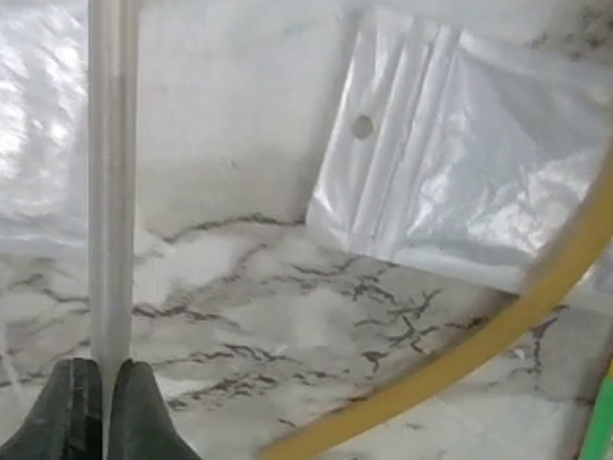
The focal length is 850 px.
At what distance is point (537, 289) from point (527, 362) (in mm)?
21

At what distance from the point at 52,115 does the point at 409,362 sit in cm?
11.5

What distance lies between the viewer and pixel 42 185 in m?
0.222

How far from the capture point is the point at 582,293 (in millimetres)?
225

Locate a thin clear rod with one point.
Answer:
(111, 91)

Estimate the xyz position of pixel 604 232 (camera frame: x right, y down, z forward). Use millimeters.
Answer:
(70, 1, 222)

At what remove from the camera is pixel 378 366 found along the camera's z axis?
0.232 meters

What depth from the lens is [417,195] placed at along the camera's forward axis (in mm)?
223

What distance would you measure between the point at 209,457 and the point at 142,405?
125 mm

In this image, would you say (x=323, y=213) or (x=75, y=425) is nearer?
(x=75, y=425)

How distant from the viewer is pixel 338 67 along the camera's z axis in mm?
222

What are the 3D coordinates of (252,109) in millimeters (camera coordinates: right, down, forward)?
(-15, -31, 223)

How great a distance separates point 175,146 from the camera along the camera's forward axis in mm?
223

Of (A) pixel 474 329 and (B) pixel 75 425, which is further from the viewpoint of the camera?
(A) pixel 474 329

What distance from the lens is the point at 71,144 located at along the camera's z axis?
0.220 m

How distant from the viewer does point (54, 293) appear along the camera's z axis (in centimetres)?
22.7

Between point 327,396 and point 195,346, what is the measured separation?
0.123 feet
